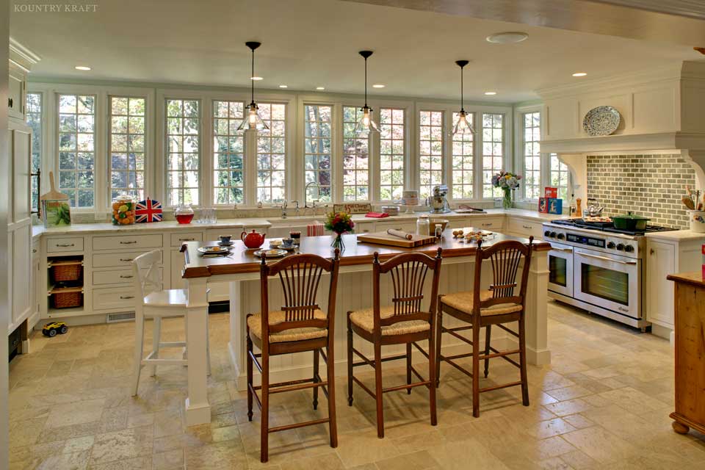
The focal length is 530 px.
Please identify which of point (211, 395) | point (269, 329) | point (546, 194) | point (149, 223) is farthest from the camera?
point (546, 194)

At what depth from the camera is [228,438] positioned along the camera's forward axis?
9.95 feet

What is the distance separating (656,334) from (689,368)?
6.70 feet

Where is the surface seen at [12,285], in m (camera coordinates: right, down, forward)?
(-2.68, 0.40, 4.16)

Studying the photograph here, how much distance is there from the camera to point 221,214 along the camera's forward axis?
20.8 ft

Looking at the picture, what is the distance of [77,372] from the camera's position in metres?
4.04

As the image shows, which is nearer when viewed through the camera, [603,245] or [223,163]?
[603,245]

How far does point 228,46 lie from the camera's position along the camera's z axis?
421 cm

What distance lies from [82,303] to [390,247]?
135 inches

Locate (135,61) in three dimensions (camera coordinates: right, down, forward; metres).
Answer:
(-1.97, -1.58, 4.80)

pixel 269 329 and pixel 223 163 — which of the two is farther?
pixel 223 163

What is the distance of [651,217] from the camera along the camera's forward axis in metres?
5.55

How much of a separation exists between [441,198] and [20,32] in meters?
4.97

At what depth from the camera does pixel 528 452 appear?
2838 mm

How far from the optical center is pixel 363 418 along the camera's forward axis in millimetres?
3246

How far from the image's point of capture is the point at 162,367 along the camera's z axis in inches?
163

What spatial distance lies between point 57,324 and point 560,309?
510 cm

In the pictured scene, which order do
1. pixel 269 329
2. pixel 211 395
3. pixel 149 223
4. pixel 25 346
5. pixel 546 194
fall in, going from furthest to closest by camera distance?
pixel 546 194, pixel 149 223, pixel 25 346, pixel 211 395, pixel 269 329

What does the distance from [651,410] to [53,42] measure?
16.5 ft

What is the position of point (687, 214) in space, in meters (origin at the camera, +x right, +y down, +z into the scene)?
(3.28, -0.20, 5.16)

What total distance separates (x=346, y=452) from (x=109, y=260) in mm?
3606

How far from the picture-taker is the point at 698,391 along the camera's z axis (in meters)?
2.94

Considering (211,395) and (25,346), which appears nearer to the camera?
(211,395)
